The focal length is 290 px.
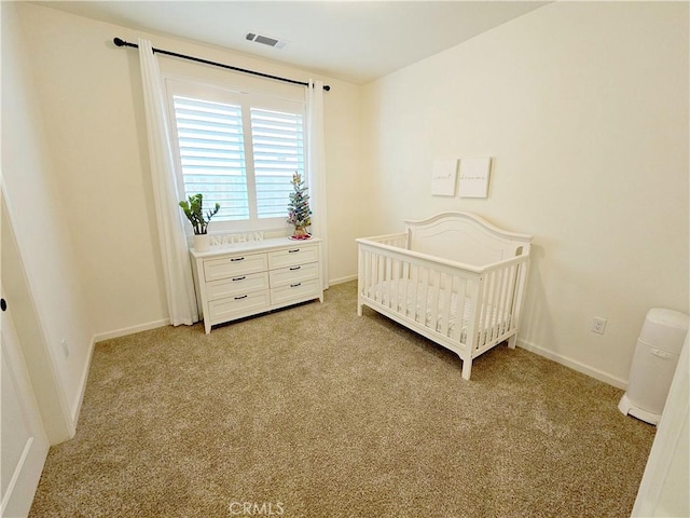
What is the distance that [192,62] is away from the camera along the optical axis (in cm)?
252

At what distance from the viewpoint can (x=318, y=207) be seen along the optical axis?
11.0 feet

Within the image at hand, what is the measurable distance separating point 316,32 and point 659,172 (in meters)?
2.49

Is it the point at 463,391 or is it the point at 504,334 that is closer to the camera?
the point at 463,391

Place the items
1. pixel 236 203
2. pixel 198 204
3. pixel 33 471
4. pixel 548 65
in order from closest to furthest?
pixel 33 471 → pixel 548 65 → pixel 198 204 → pixel 236 203

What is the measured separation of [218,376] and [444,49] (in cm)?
328

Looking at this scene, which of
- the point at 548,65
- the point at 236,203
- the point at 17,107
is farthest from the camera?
the point at 236,203

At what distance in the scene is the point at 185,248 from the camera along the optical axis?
8.68 ft

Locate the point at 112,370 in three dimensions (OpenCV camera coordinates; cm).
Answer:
(-169, 81, 209)

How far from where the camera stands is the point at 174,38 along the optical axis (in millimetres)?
2416

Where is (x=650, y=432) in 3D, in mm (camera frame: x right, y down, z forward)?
(1655, 937, 1562)

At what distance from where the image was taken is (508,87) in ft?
7.23

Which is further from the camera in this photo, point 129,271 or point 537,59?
point 129,271

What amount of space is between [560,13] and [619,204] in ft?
4.24

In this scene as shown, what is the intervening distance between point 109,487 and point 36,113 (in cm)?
231

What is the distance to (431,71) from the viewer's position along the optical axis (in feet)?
8.98

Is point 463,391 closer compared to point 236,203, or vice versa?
point 463,391

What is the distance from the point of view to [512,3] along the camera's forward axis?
1.93 meters

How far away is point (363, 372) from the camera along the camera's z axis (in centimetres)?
207

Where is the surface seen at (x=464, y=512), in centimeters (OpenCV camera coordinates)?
(49, 104, 119)

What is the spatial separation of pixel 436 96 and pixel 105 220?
3114 mm

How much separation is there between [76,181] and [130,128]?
584 millimetres

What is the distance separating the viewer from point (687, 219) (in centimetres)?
158
